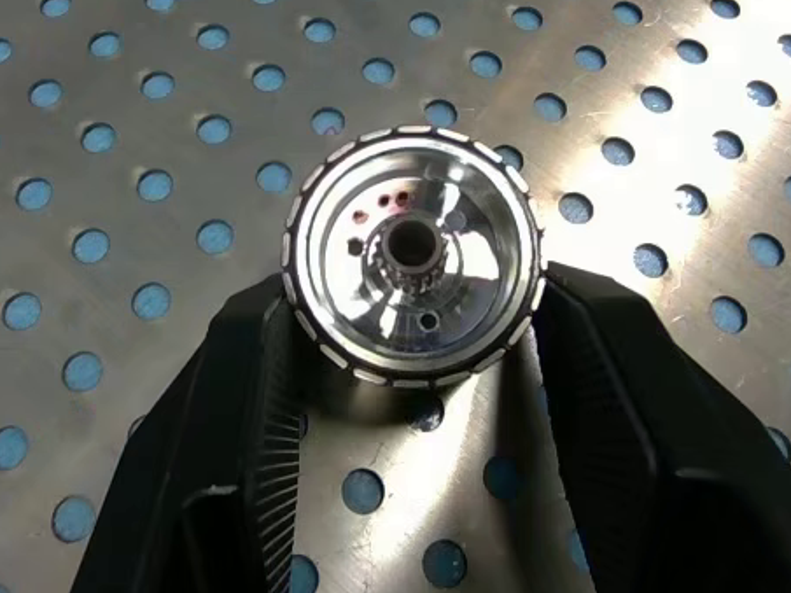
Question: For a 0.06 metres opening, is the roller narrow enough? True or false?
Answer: true

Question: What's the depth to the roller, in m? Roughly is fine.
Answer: around 0.10 metres

